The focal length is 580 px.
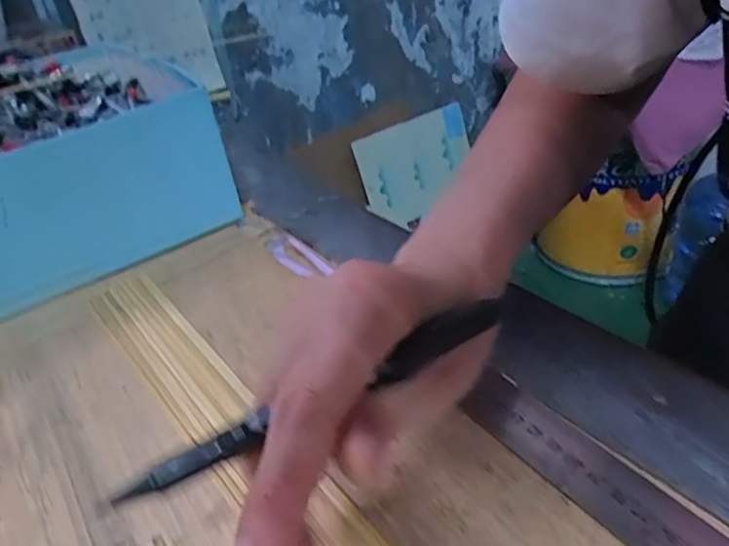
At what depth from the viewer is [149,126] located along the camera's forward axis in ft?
1.27

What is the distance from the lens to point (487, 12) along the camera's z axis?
126.9cm

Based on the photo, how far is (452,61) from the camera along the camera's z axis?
4.143ft

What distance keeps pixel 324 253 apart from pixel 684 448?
0.766 ft

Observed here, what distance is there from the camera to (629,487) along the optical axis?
0.22m

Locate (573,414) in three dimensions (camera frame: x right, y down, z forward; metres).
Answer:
(0.090, 0.061, 0.252)

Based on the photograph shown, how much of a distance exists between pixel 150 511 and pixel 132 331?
0.13m

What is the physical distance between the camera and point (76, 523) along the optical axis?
0.24 meters

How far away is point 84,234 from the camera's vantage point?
0.46 metres

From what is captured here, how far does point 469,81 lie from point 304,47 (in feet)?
1.40

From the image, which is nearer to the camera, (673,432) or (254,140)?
(673,432)

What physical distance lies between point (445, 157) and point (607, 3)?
1044 millimetres

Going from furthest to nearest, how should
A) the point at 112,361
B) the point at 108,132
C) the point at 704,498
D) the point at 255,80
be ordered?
the point at 255,80, the point at 108,132, the point at 112,361, the point at 704,498

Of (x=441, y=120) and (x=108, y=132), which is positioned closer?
(x=108, y=132)

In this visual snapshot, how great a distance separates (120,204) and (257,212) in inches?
4.22

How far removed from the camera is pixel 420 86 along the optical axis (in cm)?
123.3

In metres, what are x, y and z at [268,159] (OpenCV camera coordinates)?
(-0.174, -0.205, 1.056)

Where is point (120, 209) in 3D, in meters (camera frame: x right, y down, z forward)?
(-0.192, -0.050, 0.460)

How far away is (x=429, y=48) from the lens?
1.22 metres

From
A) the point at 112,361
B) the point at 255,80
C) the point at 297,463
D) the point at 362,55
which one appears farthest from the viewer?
the point at 362,55

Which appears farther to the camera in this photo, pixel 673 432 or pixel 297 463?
pixel 673 432

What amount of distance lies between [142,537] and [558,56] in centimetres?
28.1

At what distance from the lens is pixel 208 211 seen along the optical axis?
1.776ft
